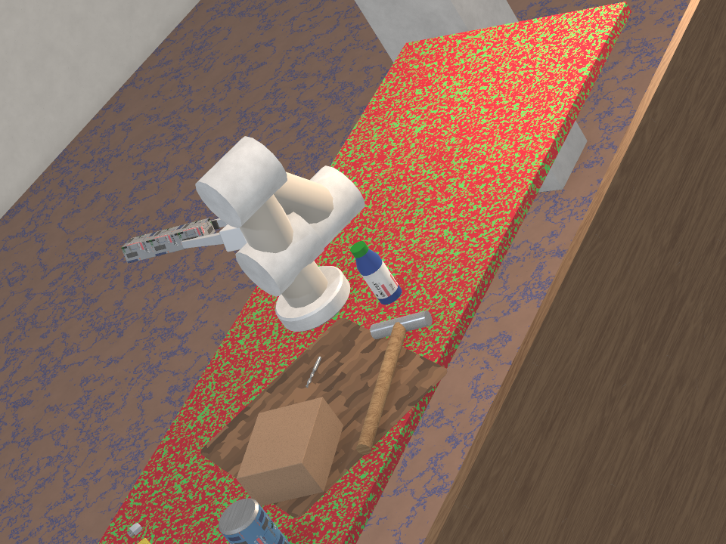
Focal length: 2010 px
what depth is the bottle at pixel (376, 273) at
Give it in centimeters.
Answer: 355cm
Camera-to-point (231, 543) range, in centimeters?
Answer: 316cm
Let me know the depth of point (208, 266). Give it in centimeters.
Answer: 575cm
Depth comparison between the hammer at pixel (387, 370) and the box at pixel (165, 240): which is farther?
Answer: the box
Distance from the hammer at pixel (387, 370) to the box at pixel (165, 240), in centimeters?
Answer: 72cm
distance camera point (23, 464)
Give it in centimeters.
Answer: 546cm
quick q: point (158, 369) farther from cam than point (236, 207)? Return a boolean.
Answer: true
